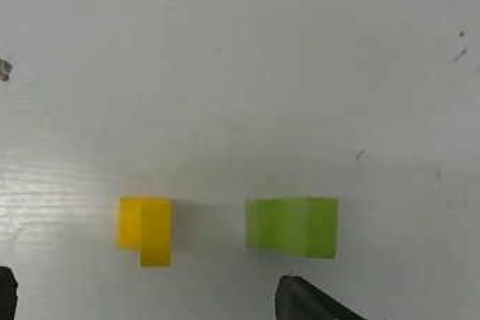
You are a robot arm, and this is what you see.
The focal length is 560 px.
1. Toward which side of the frame must the green block at 297,224 be moved to get to the yellow block at 144,224? Say left or right.
Left
2. Is the yellow block at 144,224 too wide for a parallel gripper with a 0.4 inches stroke? Return a boolean.
True
